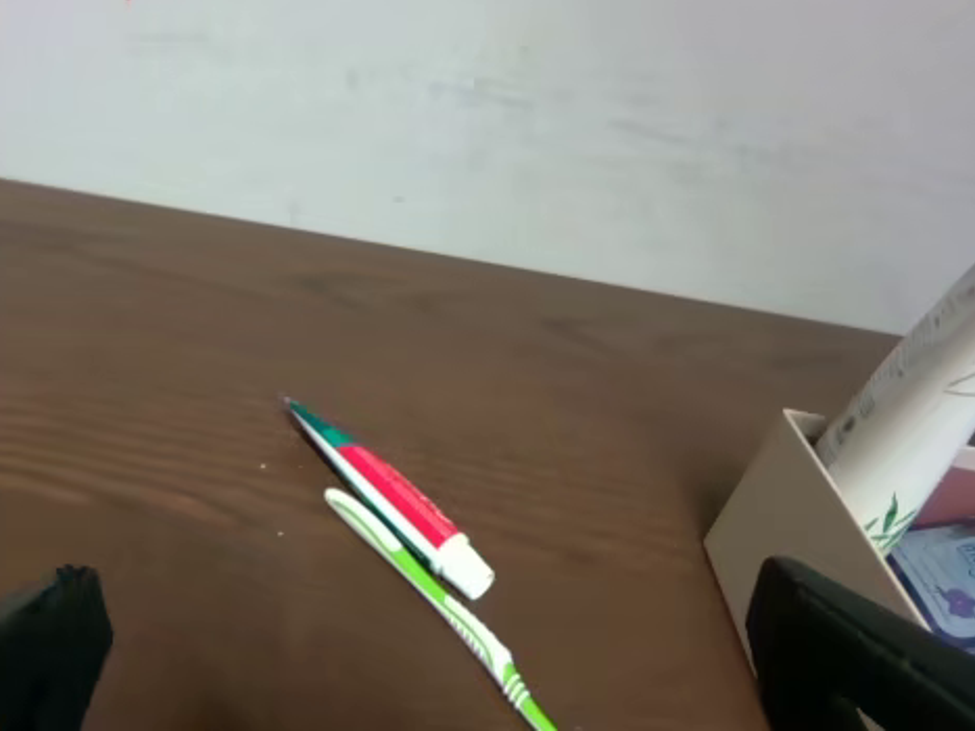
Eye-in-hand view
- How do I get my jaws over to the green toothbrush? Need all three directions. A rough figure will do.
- 0.03 meters right; 0.16 meters down; 0.12 meters forward.
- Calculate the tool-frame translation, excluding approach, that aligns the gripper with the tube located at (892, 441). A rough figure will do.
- 0.19 meters right; 0.08 meters down.
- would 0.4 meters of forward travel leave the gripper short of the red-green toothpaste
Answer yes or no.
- No.
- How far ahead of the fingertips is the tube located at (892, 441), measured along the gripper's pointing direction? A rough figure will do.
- Approximately 0.15 meters.
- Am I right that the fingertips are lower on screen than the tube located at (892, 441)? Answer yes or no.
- Yes.
